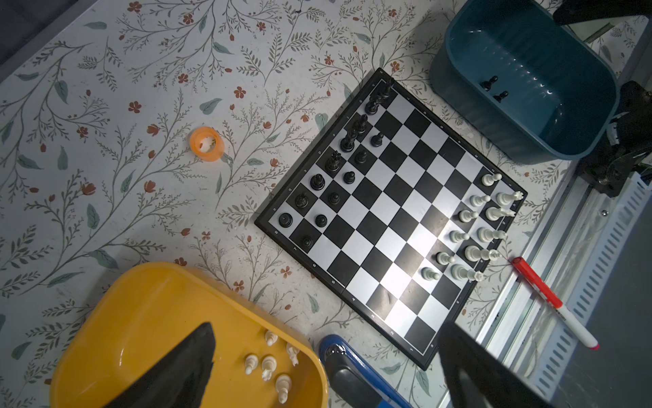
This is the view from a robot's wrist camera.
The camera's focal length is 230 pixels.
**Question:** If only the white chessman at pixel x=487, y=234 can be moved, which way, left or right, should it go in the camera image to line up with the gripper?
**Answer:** left

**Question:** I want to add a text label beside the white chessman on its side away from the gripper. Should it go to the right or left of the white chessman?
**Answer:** right

